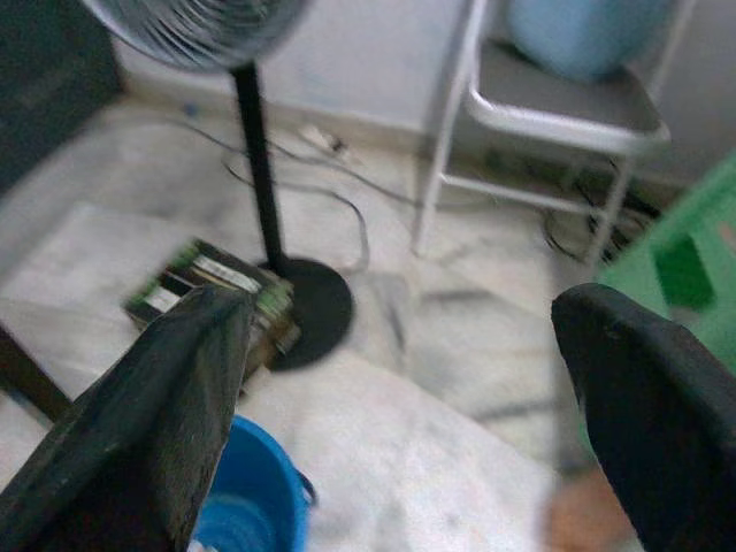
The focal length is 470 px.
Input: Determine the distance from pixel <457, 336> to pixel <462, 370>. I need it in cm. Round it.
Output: 8
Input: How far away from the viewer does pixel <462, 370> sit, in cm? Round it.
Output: 88
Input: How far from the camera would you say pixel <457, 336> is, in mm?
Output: 929
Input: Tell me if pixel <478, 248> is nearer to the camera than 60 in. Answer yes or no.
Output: Yes
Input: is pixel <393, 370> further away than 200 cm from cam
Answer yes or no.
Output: No
